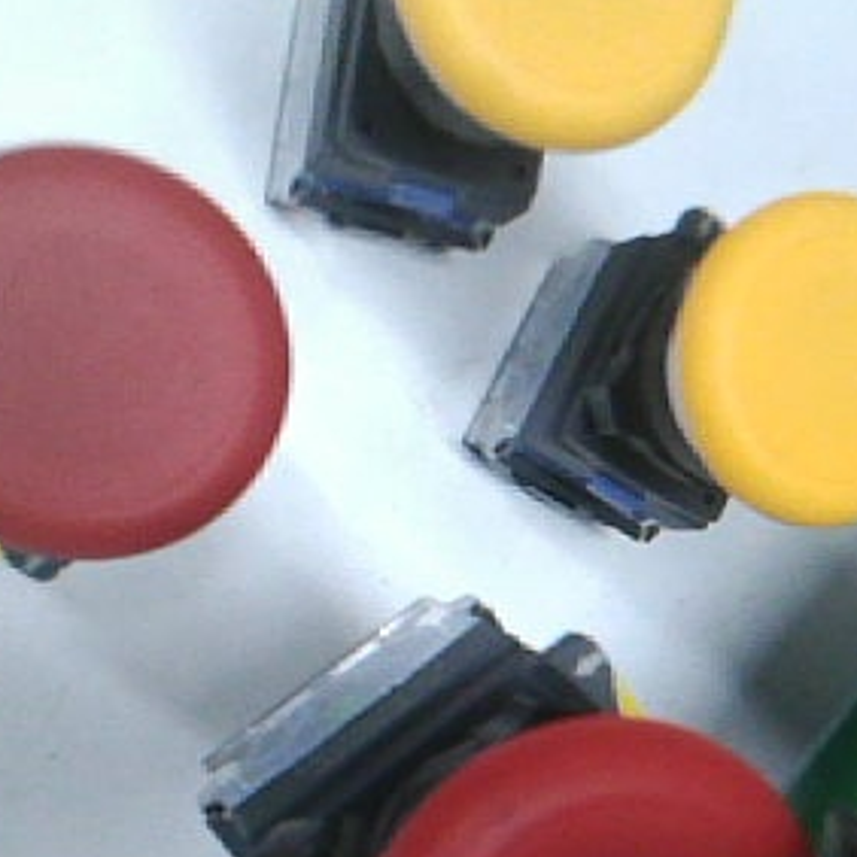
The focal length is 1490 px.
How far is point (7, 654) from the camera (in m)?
0.21
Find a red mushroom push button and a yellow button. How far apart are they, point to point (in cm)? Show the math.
Red mushroom push button: pixel (71, 326), depth: about 13.8 cm
Yellow button: pixel (569, 31), depth: about 15.5 cm
Difference in the image plane: about 5.7 cm
Depth difference = 15.5 - 13.8 = 1.7 cm
Straight-line distance = sqrt(difference in the image plane^2 + depth difference^2) = sqrt(5.7^2 + 1.7^2) = 5.9 cm
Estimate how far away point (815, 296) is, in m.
0.17
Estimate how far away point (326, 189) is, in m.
0.20
